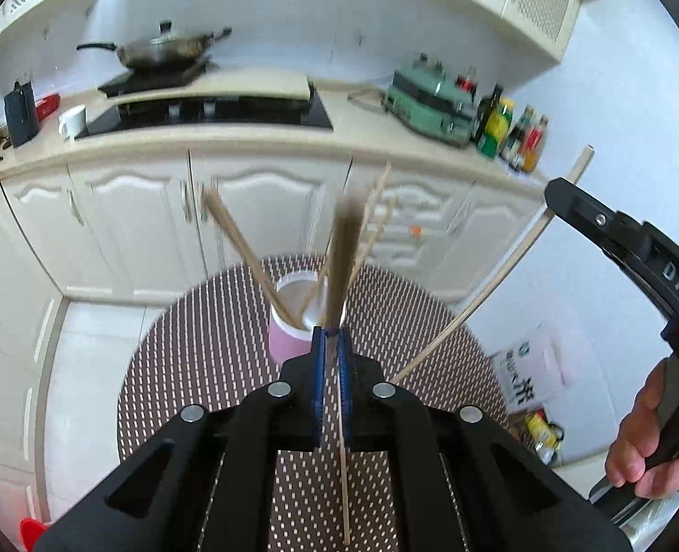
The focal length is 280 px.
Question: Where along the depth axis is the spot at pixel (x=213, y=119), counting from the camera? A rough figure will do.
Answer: Estimated at 57 cm.

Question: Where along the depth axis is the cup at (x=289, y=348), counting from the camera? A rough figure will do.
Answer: Estimated at 29 cm.

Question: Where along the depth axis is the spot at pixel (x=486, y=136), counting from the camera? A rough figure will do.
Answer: Estimated at 81 cm.

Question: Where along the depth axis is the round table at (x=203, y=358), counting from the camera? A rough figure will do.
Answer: Estimated at 32 cm.

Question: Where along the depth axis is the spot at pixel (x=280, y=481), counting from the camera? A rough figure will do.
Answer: Estimated at 25 cm.

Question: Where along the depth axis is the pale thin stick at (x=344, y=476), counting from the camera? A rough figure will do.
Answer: Estimated at 27 cm.

